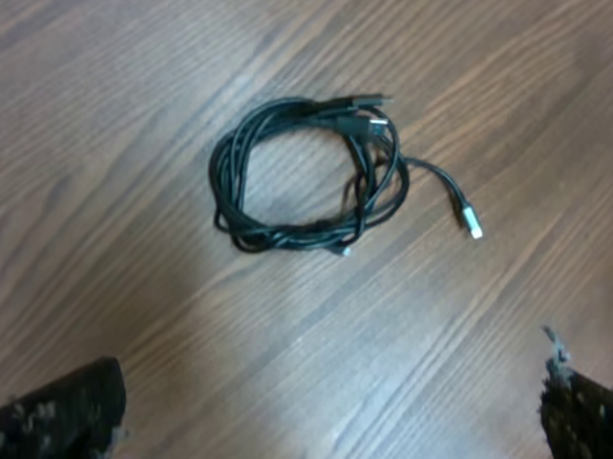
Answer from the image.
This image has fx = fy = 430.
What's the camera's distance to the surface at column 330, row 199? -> Roughly 13.7 in from the viewpoint.
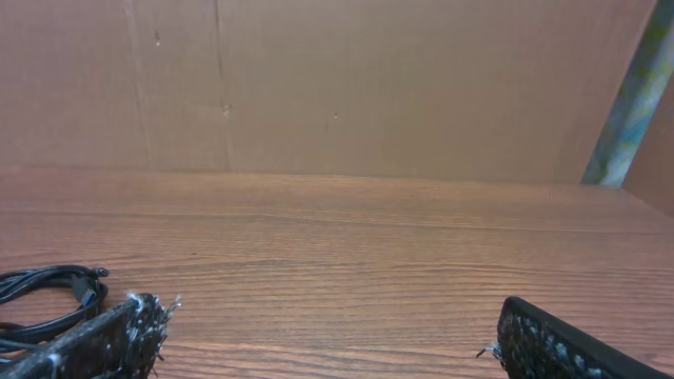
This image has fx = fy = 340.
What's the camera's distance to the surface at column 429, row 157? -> Roughly 24.7 in from the viewpoint.
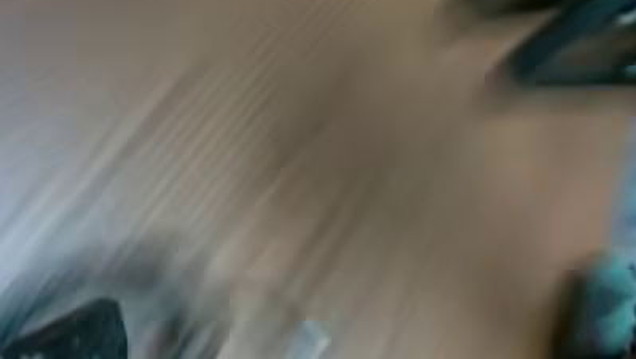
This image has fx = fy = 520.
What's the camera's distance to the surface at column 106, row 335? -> Roughly 3.8 in from the viewpoint.
